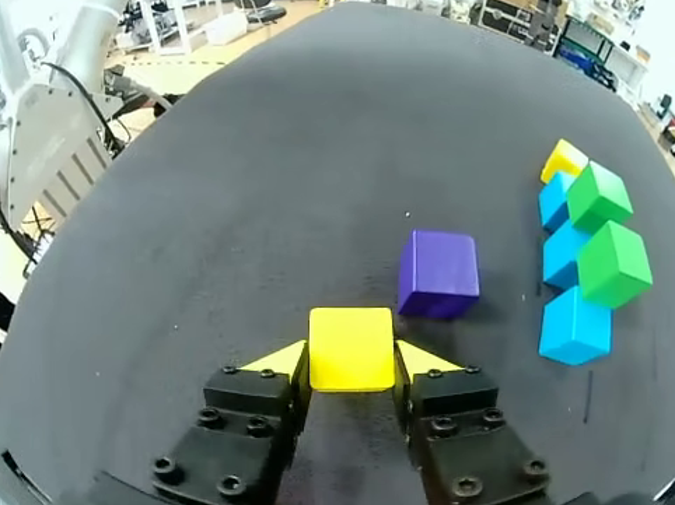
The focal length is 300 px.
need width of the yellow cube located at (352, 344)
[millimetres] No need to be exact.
30
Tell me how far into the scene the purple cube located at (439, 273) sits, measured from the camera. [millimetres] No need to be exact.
116
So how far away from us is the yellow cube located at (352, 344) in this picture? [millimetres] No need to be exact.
99
